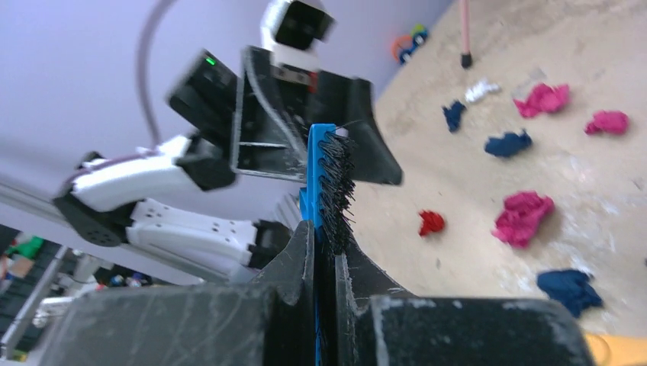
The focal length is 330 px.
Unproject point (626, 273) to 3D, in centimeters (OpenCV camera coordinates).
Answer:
(28.2, 8.2, 31.2)

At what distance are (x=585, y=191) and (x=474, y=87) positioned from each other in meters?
0.27

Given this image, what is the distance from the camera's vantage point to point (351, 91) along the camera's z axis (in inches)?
12.62

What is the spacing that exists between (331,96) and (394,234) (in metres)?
0.31

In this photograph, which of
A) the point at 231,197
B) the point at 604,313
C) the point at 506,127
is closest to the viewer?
the point at 604,313

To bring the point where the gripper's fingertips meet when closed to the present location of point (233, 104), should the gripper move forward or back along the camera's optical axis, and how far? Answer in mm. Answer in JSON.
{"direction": "forward", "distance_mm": 190}

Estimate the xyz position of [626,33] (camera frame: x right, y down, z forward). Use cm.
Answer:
(38.6, -20.0, 42.7)

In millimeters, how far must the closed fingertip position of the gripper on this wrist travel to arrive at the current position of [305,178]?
78

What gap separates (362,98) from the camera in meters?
0.32

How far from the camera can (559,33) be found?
1.656 feet

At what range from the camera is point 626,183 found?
1.138 feet

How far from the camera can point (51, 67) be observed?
2.043 feet

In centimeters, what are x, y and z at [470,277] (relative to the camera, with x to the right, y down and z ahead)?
(18.1, 11.5, 42.3)

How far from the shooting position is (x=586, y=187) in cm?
37.3

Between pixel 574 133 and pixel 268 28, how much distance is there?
1.277 feet

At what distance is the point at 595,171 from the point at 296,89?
34.9 centimetres

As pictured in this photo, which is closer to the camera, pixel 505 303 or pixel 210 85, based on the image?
pixel 505 303

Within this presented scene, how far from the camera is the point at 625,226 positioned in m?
0.33

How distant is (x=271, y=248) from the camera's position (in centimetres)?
56.1

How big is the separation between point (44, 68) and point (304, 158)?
0.69 m

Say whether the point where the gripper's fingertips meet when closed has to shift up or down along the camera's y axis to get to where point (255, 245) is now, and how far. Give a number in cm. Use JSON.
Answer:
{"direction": "down", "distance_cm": 7.2}

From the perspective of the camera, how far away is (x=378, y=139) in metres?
0.29

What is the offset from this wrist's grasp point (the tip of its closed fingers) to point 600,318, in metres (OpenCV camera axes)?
(0.258, 0.098, 0.161)

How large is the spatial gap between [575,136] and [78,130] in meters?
0.87

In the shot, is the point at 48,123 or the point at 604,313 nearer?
the point at 604,313

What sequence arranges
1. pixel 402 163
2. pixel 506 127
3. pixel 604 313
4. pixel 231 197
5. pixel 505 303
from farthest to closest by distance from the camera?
pixel 231 197 → pixel 402 163 → pixel 506 127 → pixel 604 313 → pixel 505 303

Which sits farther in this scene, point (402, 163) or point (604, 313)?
point (402, 163)
